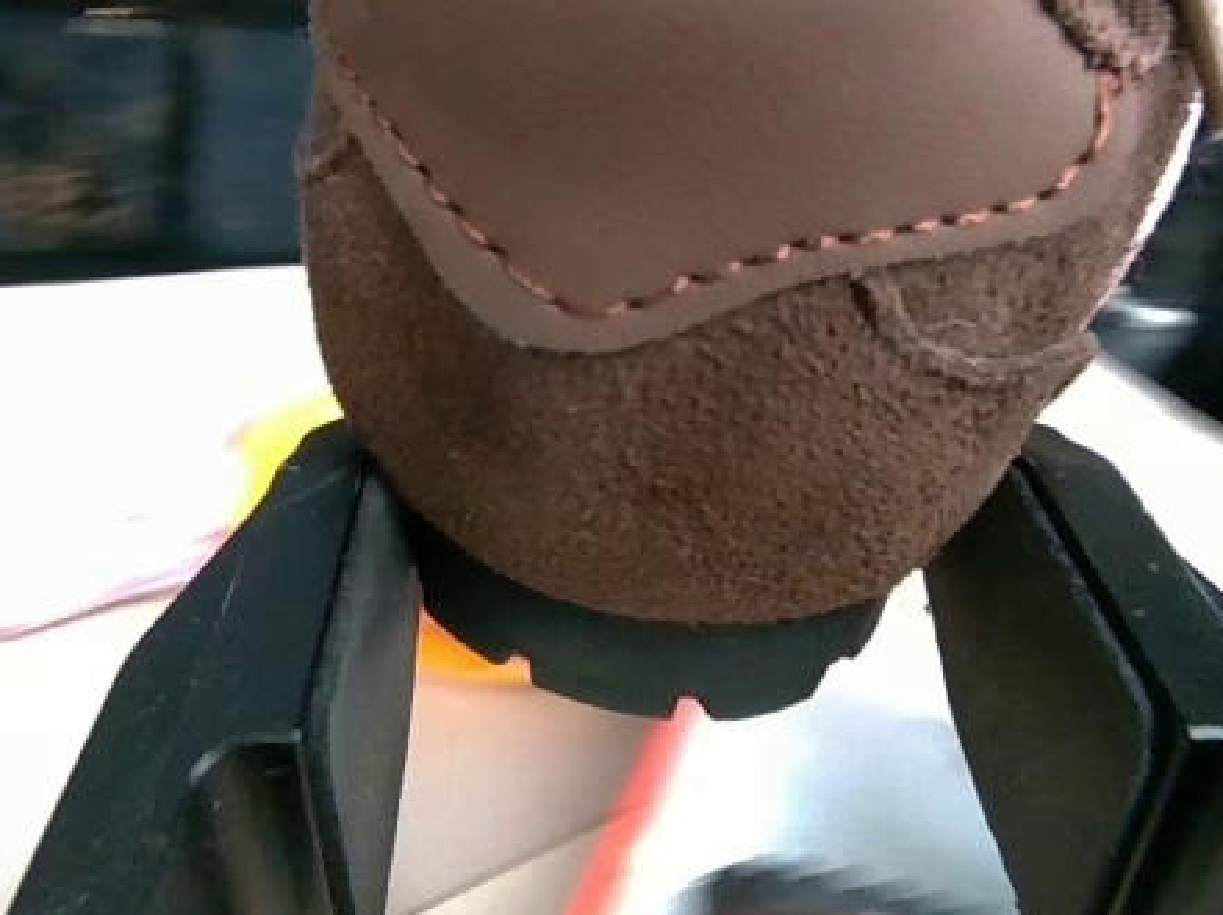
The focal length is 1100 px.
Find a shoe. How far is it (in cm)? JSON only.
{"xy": [752, 126], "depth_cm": 5.9}
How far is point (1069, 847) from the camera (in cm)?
7.0
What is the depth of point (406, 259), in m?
0.069
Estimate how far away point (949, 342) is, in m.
0.064
